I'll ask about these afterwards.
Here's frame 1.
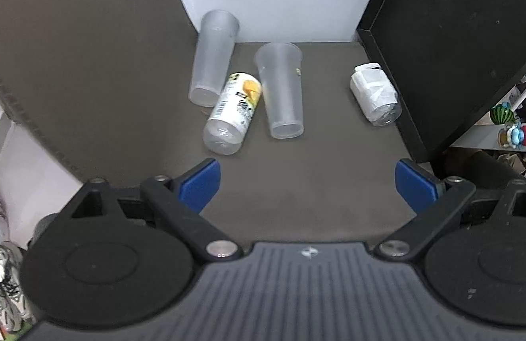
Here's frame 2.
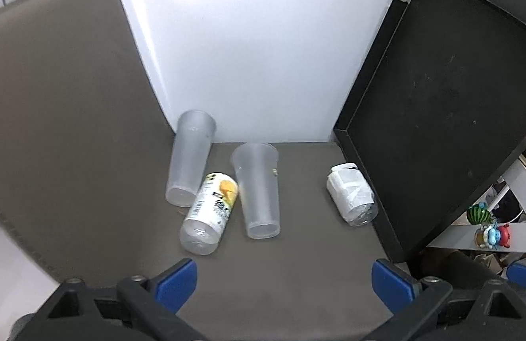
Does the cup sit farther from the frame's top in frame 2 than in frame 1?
yes
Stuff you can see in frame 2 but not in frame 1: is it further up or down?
up
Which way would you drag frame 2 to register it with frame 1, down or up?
up
